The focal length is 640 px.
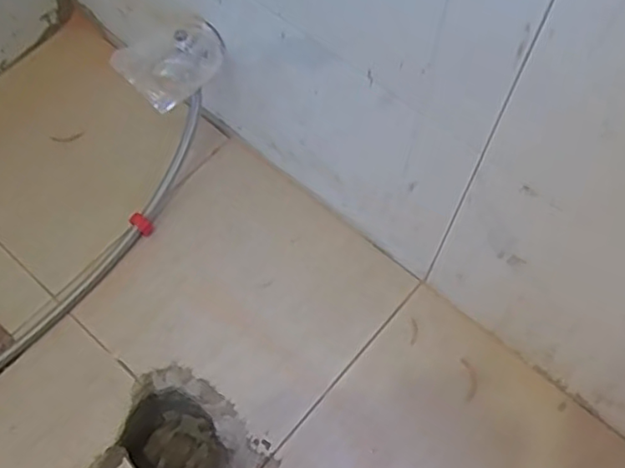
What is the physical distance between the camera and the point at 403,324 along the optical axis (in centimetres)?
70.6

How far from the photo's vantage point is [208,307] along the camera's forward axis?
0.718m

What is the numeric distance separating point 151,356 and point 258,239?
18.0 centimetres

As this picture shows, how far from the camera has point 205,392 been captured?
26.68 inches

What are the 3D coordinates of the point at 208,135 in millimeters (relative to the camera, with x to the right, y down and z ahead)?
(-126, -119, 780)

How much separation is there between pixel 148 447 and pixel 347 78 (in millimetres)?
451

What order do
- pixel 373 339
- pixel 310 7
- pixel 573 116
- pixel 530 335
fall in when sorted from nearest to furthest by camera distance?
1. pixel 573 116
2. pixel 310 7
3. pixel 530 335
4. pixel 373 339

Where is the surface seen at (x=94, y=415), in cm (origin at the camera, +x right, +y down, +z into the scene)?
(-23.0, 19.1, 67.8)

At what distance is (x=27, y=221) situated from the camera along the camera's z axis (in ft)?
2.738

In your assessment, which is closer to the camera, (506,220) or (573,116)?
(573,116)

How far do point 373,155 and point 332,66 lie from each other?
10.0cm

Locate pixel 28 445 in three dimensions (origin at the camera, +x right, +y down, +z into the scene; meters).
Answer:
(-0.289, 0.215, 0.657)

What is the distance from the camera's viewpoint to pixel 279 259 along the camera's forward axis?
0.746 meters

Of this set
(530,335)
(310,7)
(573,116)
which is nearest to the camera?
(573,116)

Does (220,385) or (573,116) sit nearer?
(573,116)

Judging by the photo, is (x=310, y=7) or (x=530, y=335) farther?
(x=530, y=335)

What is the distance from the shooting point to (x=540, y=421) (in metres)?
0.653

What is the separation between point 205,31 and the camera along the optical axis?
62.1 centimetres

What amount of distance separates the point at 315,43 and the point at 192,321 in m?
0.340

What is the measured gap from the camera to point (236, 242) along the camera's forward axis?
759 millimetres

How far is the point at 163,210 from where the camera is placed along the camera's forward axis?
758mm

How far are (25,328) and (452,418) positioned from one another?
465mm

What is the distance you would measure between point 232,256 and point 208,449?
0.218 metres
